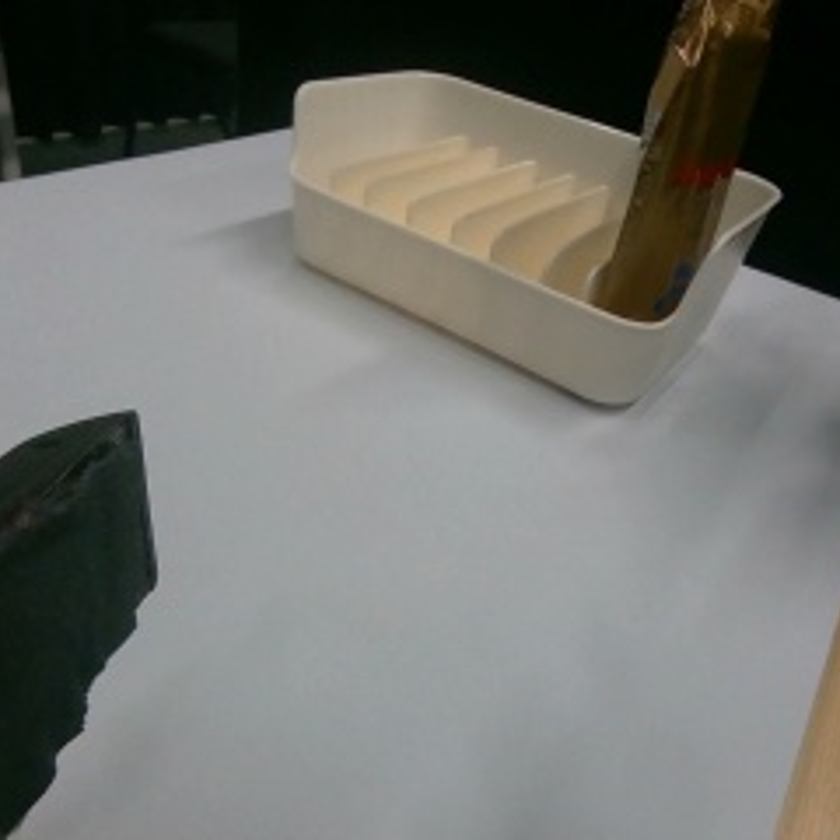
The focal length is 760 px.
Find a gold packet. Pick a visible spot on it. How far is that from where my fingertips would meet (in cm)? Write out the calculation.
Where the fingertips would meet: at (509, 471), depth ~ 11.4 cm
Gold packet: at (698, 106), depth ~ 30.4 cm
Ahead = object depth - fingertip depth = 30.4 - 11.4 = 19.0 cm
Right of the fingertips ~ 9.2 cm
Down from the fingertips ~ -13.4 cm
Distance = sqrt(ahead**2 + right**2 + down**2) = sqrt(19.0**2 + 9.2**2 + (-13.4)**2) = 25.0 cm
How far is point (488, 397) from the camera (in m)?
0.354
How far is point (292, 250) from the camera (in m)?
0.450
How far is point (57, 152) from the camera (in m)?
2.145
